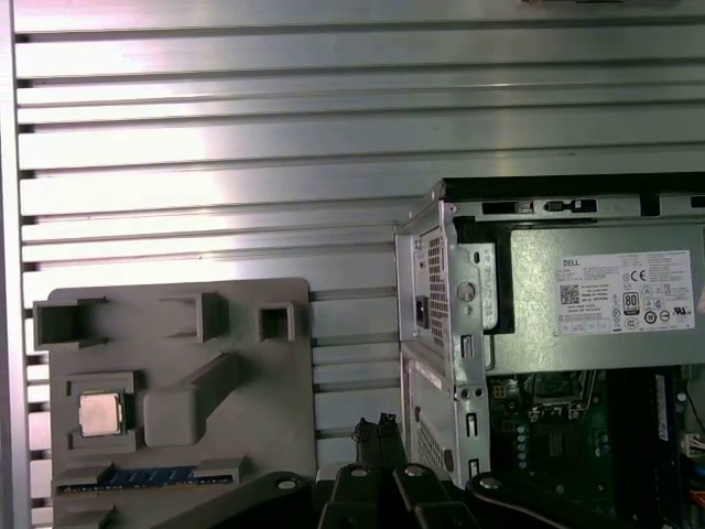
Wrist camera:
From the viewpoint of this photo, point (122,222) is 375 mm away.
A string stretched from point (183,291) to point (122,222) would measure 82 mm.
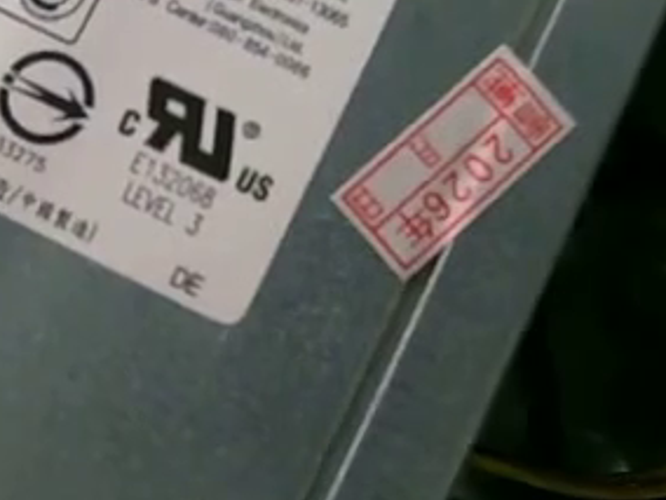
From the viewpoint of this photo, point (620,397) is 225 mm away.
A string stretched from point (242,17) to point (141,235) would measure 15 mm.
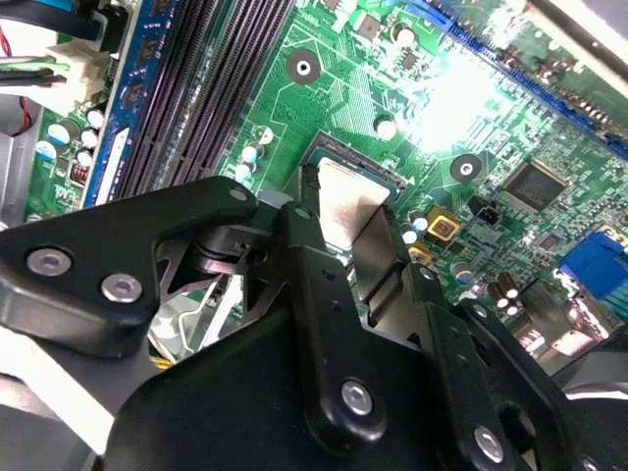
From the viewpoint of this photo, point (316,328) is 74 mm away.
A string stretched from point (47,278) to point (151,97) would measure 98 mm.
